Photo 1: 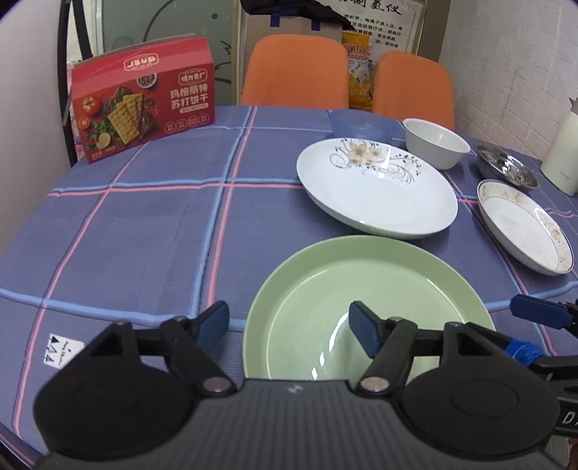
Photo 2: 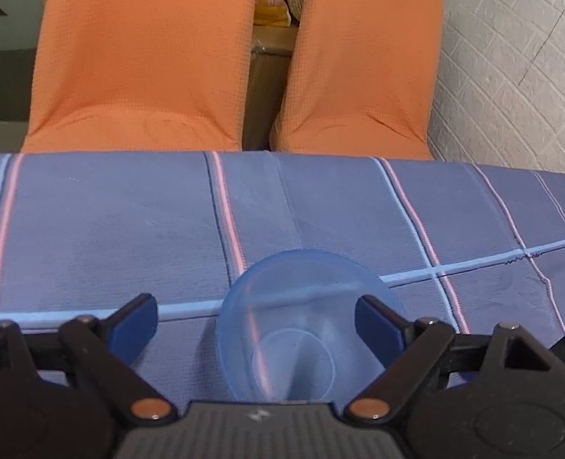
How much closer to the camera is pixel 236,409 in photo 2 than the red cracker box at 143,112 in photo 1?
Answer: 25.9 cm.
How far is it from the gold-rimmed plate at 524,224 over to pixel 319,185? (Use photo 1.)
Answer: Roughly 30.1 cm.
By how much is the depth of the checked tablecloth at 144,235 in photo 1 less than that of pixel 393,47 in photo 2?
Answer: 48.7 cm.
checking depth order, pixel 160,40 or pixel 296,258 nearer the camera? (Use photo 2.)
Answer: Pixel 296,258.
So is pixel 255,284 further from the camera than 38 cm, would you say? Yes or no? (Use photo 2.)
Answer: No.
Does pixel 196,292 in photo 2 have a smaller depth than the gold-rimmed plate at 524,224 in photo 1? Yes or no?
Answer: Yes.
